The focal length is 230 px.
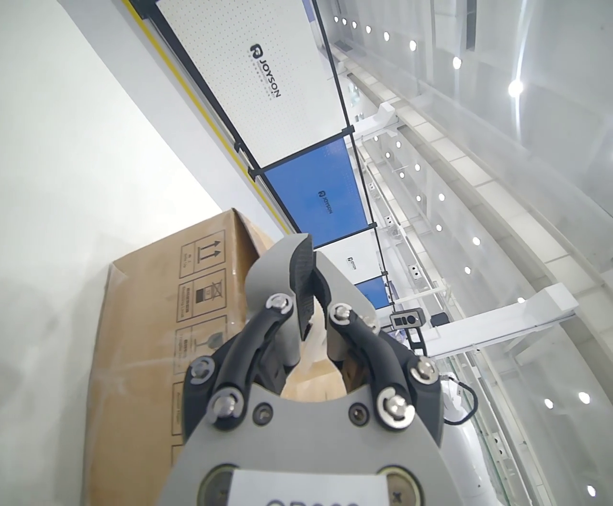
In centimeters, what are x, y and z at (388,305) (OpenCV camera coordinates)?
(166.7, 113.8, 495.7)

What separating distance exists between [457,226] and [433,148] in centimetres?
294.0

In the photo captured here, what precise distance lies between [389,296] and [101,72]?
493.7 centimetres

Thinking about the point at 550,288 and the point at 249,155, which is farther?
the point at 550,288

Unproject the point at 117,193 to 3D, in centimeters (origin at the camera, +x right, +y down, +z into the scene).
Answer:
(-24.3, -7.5, 27.3)

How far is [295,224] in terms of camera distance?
3109 millimetres

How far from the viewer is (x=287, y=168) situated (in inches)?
97.76

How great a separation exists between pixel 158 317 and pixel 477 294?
9132 mm

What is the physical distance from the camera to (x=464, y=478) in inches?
16.18

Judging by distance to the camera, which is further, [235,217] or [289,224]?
[289,224]

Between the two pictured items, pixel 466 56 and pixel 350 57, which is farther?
pixel 350 57

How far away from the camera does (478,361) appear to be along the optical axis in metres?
6.741

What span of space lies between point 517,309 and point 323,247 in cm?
576.8

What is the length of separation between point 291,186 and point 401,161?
8576 millimetres

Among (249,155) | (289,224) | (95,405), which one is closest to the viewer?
(95,405)

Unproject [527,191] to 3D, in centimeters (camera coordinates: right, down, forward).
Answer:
(605.4, -173.1, 605.4)

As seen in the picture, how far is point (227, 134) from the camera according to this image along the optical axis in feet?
7.182

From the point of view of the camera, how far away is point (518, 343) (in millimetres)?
6600

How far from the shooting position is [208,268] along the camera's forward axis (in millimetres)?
191

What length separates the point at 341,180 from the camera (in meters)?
2.662

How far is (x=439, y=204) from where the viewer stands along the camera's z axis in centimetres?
848.1

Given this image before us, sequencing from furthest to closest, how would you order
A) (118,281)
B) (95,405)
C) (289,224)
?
(289,224) → (118,281) → (95,405)

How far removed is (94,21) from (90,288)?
1.711m
